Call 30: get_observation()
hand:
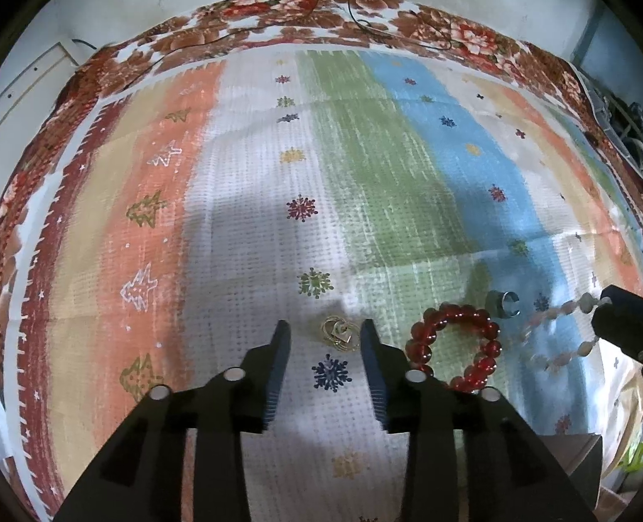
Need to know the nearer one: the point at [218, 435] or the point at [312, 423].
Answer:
point at [218, 435]
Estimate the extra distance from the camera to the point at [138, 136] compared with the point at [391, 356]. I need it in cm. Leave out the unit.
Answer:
13.6
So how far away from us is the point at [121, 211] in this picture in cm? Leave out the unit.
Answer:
18.0
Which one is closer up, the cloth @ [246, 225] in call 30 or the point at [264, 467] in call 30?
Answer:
point at [264, 467] in call 30
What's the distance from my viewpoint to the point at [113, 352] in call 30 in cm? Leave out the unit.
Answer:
13.1
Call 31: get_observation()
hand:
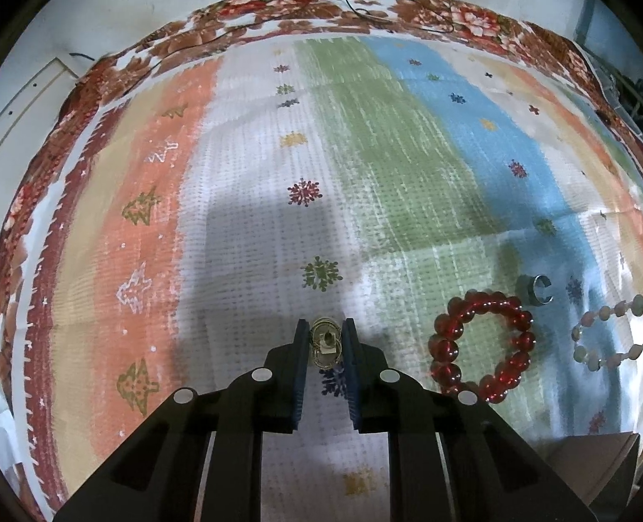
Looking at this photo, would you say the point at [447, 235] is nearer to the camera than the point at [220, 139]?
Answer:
Yes
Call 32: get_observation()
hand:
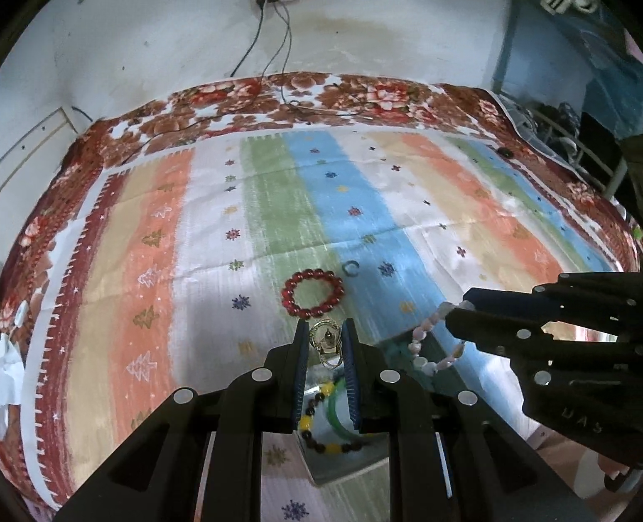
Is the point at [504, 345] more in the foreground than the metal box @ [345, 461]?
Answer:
Yes
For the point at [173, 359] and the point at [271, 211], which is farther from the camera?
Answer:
point at [271, 211]
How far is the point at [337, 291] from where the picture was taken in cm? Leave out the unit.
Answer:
30.6
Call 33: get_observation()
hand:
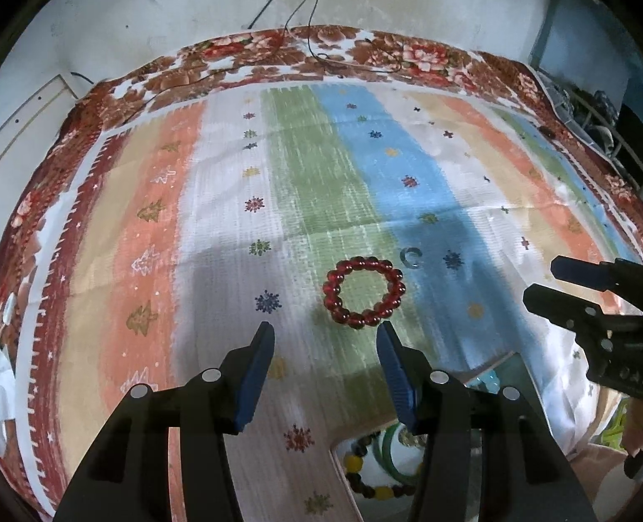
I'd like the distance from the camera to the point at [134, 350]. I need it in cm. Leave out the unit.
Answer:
17.8
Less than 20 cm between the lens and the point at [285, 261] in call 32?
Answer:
No
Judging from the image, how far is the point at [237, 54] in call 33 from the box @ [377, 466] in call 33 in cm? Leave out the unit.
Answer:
94.8
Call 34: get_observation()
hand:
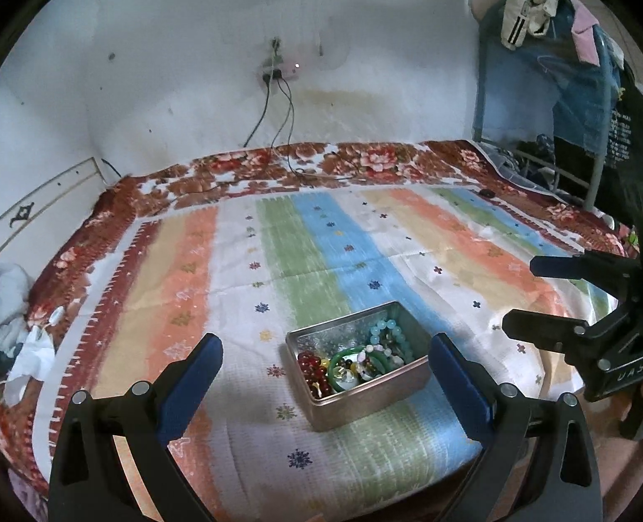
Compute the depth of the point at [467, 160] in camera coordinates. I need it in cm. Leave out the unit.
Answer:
110.2
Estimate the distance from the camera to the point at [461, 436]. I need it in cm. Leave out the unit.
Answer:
19.8
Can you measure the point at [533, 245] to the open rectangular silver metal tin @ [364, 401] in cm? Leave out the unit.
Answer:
68.5
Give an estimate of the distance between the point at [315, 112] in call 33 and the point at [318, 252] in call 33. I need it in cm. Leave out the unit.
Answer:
29.1
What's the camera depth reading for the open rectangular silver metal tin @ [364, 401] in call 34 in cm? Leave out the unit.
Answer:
21.1
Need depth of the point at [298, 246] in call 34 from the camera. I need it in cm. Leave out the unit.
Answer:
53.0
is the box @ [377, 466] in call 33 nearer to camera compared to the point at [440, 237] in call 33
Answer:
Yes
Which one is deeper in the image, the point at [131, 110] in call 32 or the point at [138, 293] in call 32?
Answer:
point at [131, 110] in call 32
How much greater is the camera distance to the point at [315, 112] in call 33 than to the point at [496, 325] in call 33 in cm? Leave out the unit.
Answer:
18.6
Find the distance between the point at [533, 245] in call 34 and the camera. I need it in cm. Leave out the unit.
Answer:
54.6
